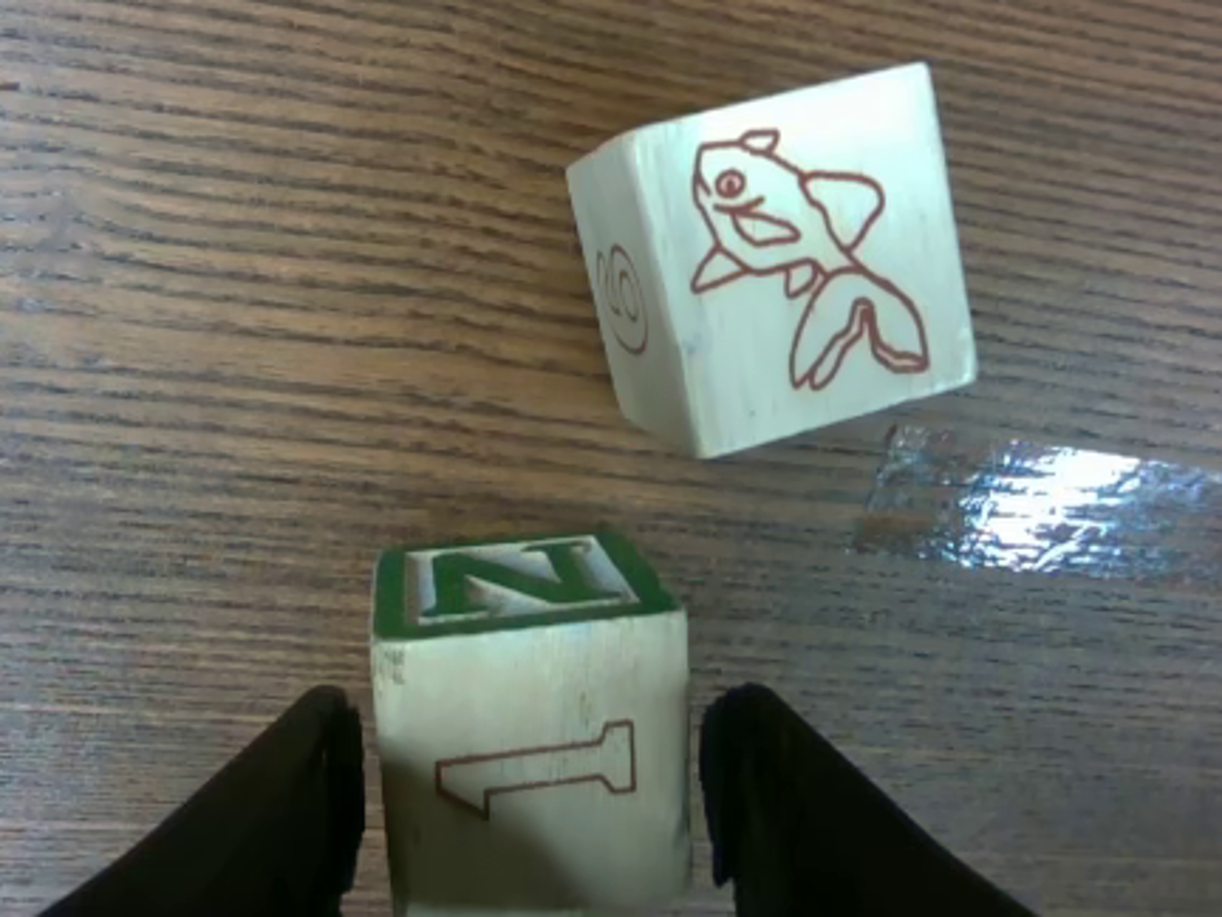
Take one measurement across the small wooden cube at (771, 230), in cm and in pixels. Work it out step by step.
Physical size ~ 3.0 cm
Endpoints: (743, 106), (816, 426)
Size in pixels = sqrt((816 - 743)**2 + (426 - 106)**2) = 328 px
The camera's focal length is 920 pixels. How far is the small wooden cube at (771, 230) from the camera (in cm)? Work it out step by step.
Distance = focal length * physical size / size in pixels = 920 * 3.0 / 328 = 8.4 cm
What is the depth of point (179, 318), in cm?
10.5
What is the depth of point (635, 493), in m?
0.116
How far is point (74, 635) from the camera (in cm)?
10.7
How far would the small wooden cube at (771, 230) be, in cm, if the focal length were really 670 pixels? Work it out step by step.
Distance = focal length * physical size / size in pixels = 670 * 3.0 / 328 = 6.1 cm
